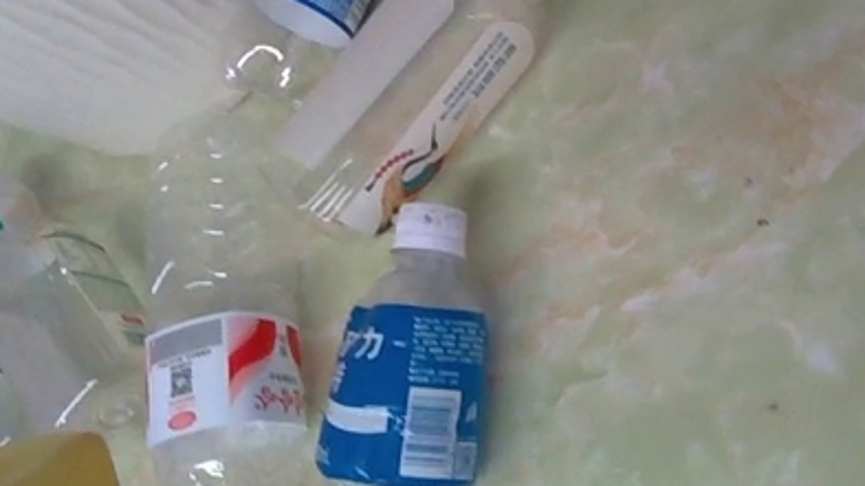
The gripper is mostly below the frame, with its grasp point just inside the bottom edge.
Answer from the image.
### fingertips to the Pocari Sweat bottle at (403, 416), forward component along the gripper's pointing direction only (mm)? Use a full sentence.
The forward distance from the fingertips along the gripper's pointing direction to the Pocari Sweat bottle at (403, 416) is 178 mm.

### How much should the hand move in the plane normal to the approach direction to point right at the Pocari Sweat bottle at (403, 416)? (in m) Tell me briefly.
The gripper should go 0.048 m left and 0.160 m down.

